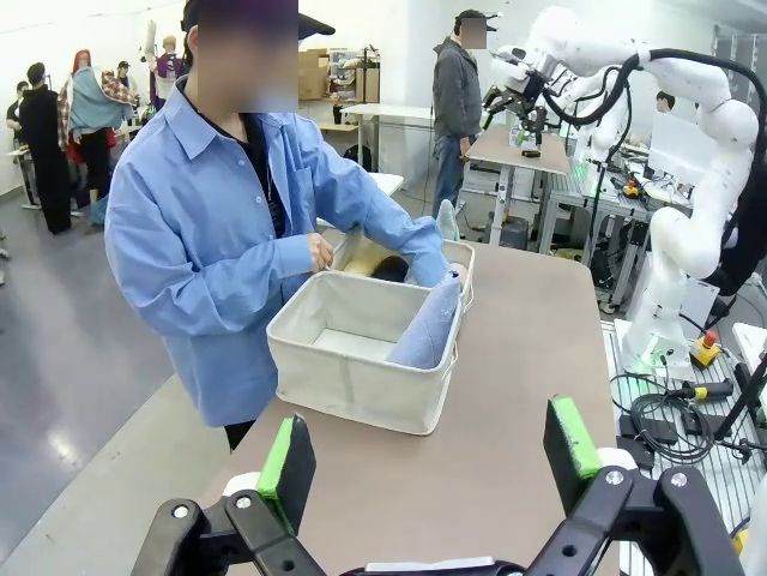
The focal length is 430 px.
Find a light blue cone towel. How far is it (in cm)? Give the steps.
Pixel: (430, 327)
Edge pixels: (417, 313), (448, 334)
Size in pixels = √((448 − 417)² + (334 − 313)²) = 37 px
True size ≈ 6.1 cm
Depth = focal length × true size / size in pixels = 430 × 6.1 / 37 = 70.9 cm
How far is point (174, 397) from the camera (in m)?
1.847
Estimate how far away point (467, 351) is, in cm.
85.1
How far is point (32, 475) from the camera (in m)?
1.350
